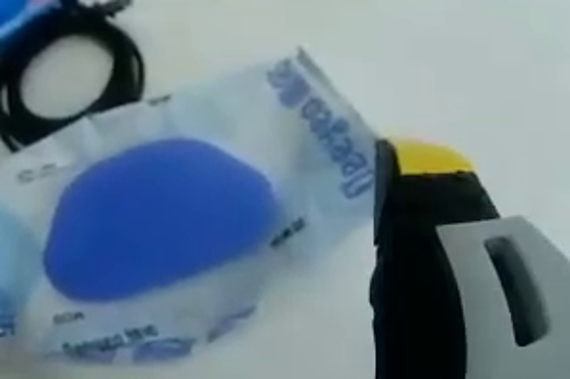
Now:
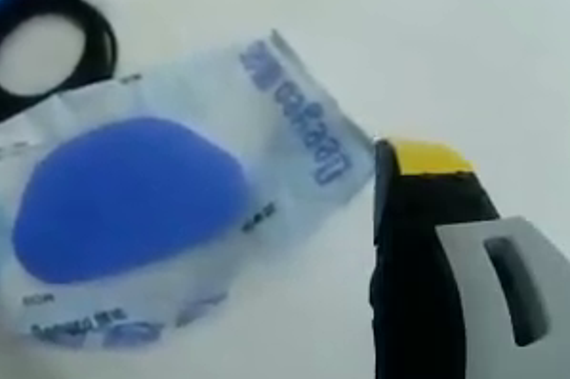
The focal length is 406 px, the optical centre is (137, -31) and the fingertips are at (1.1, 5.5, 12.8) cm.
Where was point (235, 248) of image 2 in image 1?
[265, 263]
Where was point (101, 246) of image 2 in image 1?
[132, 265]
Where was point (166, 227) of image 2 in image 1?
[196, 245]
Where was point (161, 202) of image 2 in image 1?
[191, 221]
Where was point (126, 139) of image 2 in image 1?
[155, 160]
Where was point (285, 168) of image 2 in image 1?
[313, 183]
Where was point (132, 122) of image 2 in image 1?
[161, 143]
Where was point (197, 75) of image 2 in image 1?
[224, 94]
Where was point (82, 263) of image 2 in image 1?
[112, 282]
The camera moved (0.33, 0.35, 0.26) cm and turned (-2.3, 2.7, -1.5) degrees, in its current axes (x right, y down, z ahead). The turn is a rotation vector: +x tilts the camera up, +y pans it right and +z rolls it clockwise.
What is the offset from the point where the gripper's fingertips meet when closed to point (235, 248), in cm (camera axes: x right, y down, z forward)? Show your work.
Same point in image 1: (265, 263)
Lens distortion: too large to triangulate
Depth ≈ 13.4 cm
Right of the camera ≈ 4.0 cm
Down from the camera ≈ 11.5 cm
From the fingertips = (right, down, depth) - fingertips = (4.0, 11.5, 13.4) - (1.1, 5.5, 12.8) = (2.9, 6.0, 0.6) cm
Between the fingers? no
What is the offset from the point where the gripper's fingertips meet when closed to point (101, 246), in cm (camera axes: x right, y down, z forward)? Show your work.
Same point in image 1: (132, 265)
Lens distortion: too large to triangulate
Depth ≈ 14.5 cm
Right of the camera ≈ -1.5 cm
Down from the camera ≈ 12.0 cm
From the fingertips = (right, down, depth) - fingertips = (-1.5, 12.0, 14.5) - (1.1, 5.5, 12.8) = (-2.6, 6.5, 1.7) cm
Between the fingers? no
